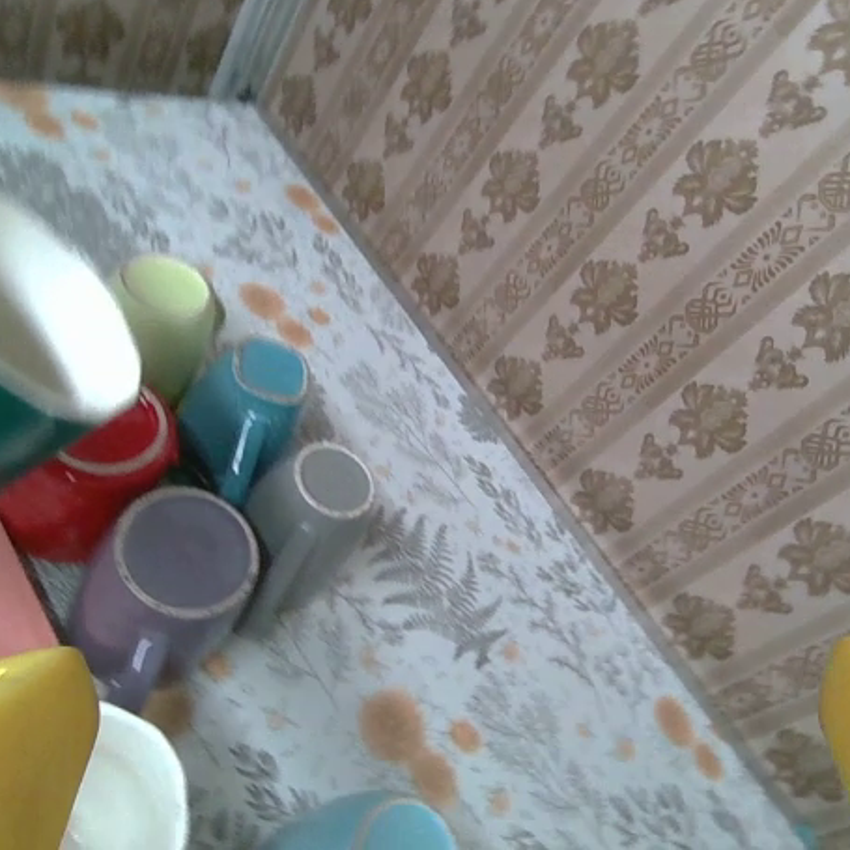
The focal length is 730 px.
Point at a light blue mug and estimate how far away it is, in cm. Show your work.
Pixel: (240, 415)
Opposite edges: (200, 466), (292, 350)
Size in the image = √((292 − 200)² + (466 − 350)²) = 148 px
Real size ≈ 9.3 cm
Depth = focal length × real size ÷ size in the image = 730 × 9.3 ÷ 148 = 45.9 cm
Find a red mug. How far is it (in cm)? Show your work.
Pixel: (60, 509)
Opposite edges: (17, 545), (174, 430)
Size in the image = √((174 − 17)² + (545 − 430)²) = 195 px
Real size ≈ 10.7 cm
Depth = focal length × real size ÷ size in the image = 730 × 10.7 ÷ 195 = 40.1 cm
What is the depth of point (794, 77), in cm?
52.3
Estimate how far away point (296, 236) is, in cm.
72.5
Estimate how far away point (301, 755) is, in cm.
42.7
